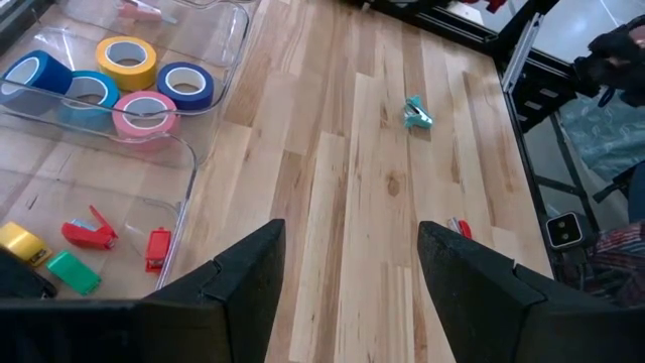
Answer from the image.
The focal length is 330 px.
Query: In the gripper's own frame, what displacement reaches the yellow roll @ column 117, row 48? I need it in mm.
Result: Shift 252 mm left, 75 mm up and 308 mm forward.
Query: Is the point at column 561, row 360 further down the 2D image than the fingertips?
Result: Yes.
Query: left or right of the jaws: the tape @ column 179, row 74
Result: The answer is left.
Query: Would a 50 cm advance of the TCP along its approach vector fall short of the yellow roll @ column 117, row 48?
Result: no
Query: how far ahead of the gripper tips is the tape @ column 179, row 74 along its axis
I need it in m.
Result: 0.310 m.
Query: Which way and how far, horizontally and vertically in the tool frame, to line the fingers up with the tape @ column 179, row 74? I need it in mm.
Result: In gripper coordinates, pointing the fingers straight at the tape @ column 179, row 74 calls for a shift of 184 mm left and 47 mm up.
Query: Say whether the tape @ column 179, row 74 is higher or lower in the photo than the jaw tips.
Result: The tape @ column 179, row 74 is higher in the photo.
